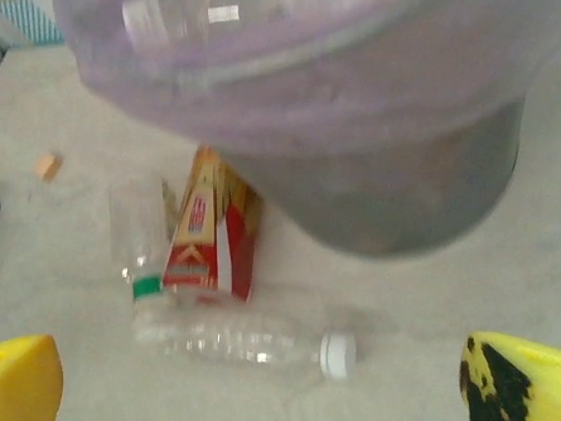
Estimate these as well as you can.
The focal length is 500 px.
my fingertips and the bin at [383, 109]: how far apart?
12.2 centimetres

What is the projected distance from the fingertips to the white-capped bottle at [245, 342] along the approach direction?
23.6 centimetres

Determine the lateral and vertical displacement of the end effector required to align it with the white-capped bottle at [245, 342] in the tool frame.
0.8 centimetres left, 23.2 centimetres down

